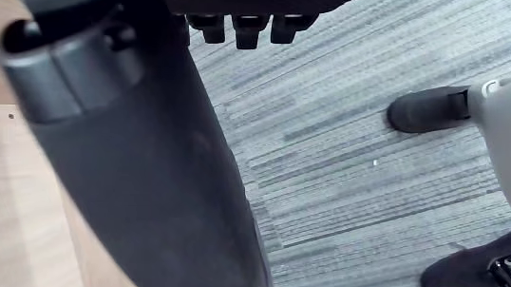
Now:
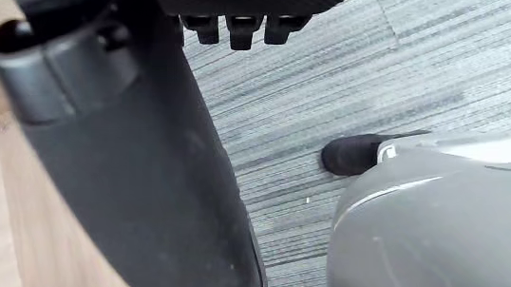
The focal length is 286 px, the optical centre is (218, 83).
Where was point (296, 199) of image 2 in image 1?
[362, 162]
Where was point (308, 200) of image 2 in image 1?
[375, 162]
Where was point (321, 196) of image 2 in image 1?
[390, 157]
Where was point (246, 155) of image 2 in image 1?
[301, 121]
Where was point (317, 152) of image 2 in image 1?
[382, 111]
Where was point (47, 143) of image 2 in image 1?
on the gripper
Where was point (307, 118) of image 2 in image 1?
[368, 76]
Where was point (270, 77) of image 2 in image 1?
[323, 37]
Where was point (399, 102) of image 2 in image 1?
[472, 49]
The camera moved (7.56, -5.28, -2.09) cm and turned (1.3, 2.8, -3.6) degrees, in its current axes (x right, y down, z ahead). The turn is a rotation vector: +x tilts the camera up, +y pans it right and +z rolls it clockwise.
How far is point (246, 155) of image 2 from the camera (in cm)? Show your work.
Same point in image 1: (301, 121)
Lens distortion: small
Corrected for the turn = (301, 121) rotated by (-1.3, -2.8, 3.6) degrees = (284, 132)
Parallax in x = 284 − 246 = 38 px
Pixels from centre = 284 − 218 = 66 px
Depth = (focal length × move right − pixels from centre × move ahead) / parallax = (286 × 7.56 − 66 × (-2.09)) / 38 = (2162.16 − (-137.94)) / 38 = 2300.1 / 38 = 60.5 cm
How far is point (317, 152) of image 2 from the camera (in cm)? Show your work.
Same point in image 1: (382, 111)
Lens distortion: small
Corrected for the turn = (382, 111) rotated by (-1.3, -2.8, 3.6) degrees = (362, 126)
Parallax in x = 362 − 317 = 45 px
Pixels from centre = 362 − 218 = 144 px
Depth = (focal length × move right − pixels from centre × move ahead) / parallax = (286 × 7.56 − 144 × (-2.09)) / 45 = (2162.16 − (-300.96)) / 45 = 2463.12 / 45 = 54.7 cm
